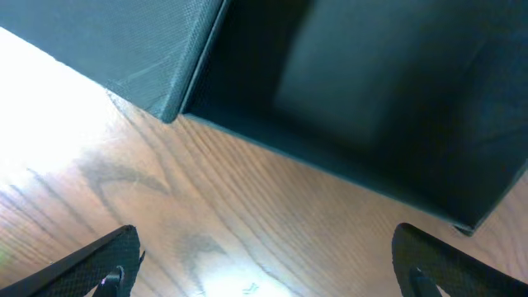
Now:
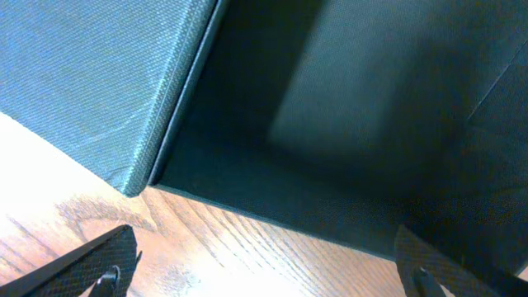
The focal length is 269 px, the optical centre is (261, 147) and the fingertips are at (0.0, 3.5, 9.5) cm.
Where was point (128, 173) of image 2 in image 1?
[165, 100]
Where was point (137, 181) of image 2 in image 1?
[171, 108]
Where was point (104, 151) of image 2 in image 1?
[145, 84]
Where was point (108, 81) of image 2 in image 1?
[151, 24]
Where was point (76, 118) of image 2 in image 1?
[122, 58]
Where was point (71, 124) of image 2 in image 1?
[117, 64]
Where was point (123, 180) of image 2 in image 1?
[160, 107]
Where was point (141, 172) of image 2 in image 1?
[175, 100]
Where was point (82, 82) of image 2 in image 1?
[128, 27]
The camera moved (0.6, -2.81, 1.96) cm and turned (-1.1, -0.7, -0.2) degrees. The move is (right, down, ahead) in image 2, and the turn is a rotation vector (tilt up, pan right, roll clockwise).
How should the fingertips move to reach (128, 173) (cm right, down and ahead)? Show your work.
Match in image 1: (165, 100)
Lens distortion: small
Without the rotation = (165, 100) rotated by (1.1, 0.7, 0.2) degrees = (169, 95)
Shift in y = 95 - 173 = -78 px
Pixels from centre = 95 - 147 = -52 px
Depth = (focal length × move down - pixels from centre × move ahead) / shift = (269 × (-2.81) - (-52) × 1.96) / (-78) = (-755.89 - (-101.92)) / (-78) = -653.97 / (-78) = 8.4 cm
Right of the camera = (x - centre x) × depth / focal length = (128 - 261) × 8.4 / 269 = -4.2 cm
Down from the camera = (y - centre y) × depth / focal length = (173 - 147) × 8.4 / 269 = 0.8 cm
From the fingertips = (right, down, depth) - fingertips = (-4.2, 0.8, 8.4) - (0.0, 3.5, 9.5) = (-4.2, -2.7, -1.1) cm
Is that point where the fingertips would close? no
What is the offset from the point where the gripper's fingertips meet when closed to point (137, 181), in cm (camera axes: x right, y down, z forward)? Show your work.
Match in image 1: (171, 108)
Lens distortion: small
Without the rotation = (171, 108) rotated by (1.1, 0.7, 0.2) degrees = (175, 103)
Shift in y = 103 - 181 = -78 px
Pixels from centre = 103 - 147 = -44 px
Depth = (focal length × move down - pixels from centre × move ahead) / shift = (269 × (-2.81) - (-44) × 1.96) / (-78) = (-755.89 - (-86.24)) / (-78) = -669.65 / (-78) = 8.6 cm
Right of the camera = (x - centre x) × depth / focal length = (137 - 261) × 8.6 / 269 = -4.0 cm
Down from the camera = (y - centre y) × depth / focal length = (181 - 147) × 8.6 / 269 = 1.1 cm
From the fingertips = (right, down, depth) - fingertips = (-4.0, 1.1, 8.6) - (0.0, 3.5, 9.5) = (-4.0, -2.4, -0.9) cm
Is that point where the fingertips would close? no
